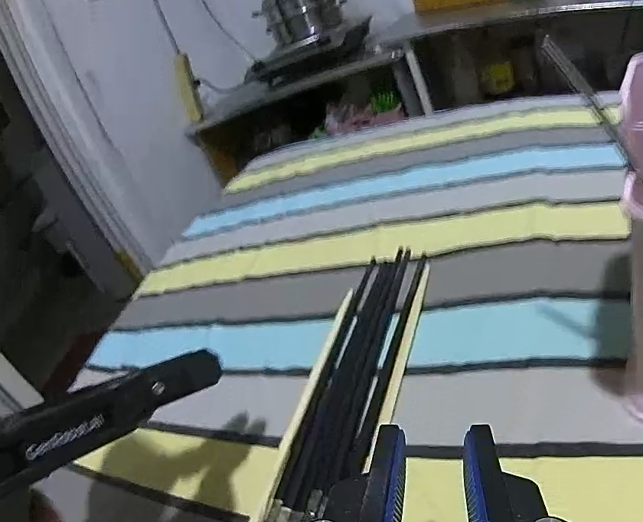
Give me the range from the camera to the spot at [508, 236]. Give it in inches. 12.2 in
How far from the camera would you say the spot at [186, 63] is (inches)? 54.5 in
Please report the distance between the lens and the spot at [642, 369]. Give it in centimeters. 16.0 cm
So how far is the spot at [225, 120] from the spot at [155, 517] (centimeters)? 130.6 cm
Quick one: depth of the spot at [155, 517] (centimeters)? 25.2 cm
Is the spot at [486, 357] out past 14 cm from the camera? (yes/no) yes
